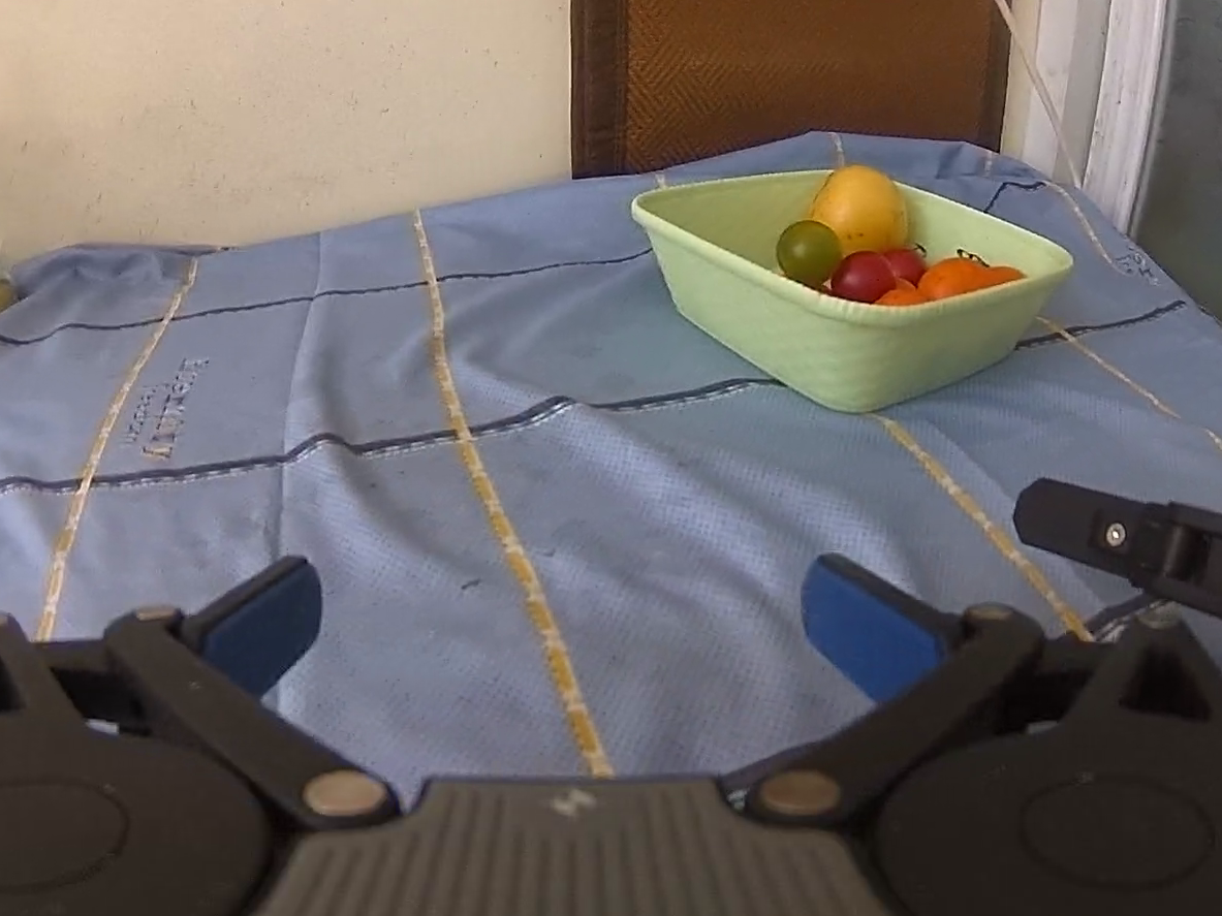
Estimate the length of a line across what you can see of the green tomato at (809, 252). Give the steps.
Actual span ~ 2.8 cm
Edges: (778, 237), (837, 266)
Apparent span = sqrt((837 - 778)**2 + (266 - 237)**2) = 66 px
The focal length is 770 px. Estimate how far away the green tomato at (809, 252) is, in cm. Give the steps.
Distance = focal length * actual span / apparent span = 770 * 2.8 / 66 = 32.7 cm
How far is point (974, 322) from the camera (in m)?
0.272
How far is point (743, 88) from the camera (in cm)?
49.3
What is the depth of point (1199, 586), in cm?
12.0
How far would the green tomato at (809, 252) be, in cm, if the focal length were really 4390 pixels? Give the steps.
Distance = focal length * actual span / apparent span = 4390 * 2.8 / 66 = 186.2 cm
